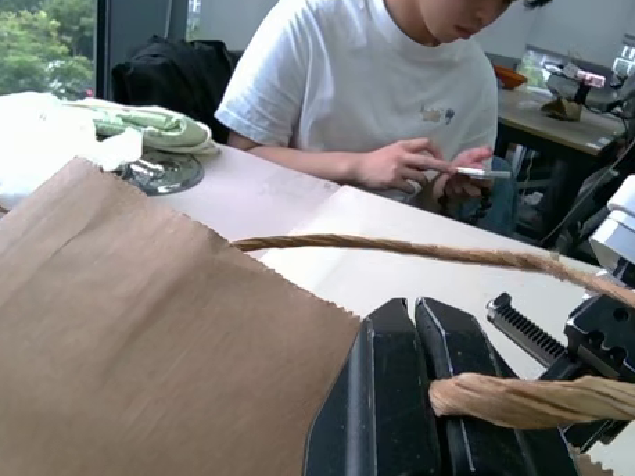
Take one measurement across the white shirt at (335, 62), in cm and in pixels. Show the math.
Actual span ≈ 43.0 cm
Edge pixels: (243, 57), (493, 72)
Span in pixels = √((493 - 243)² + (72 - 57)²) = 250 px
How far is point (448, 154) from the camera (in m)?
0.970
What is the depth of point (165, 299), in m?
0.110
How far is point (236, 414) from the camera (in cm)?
10.1
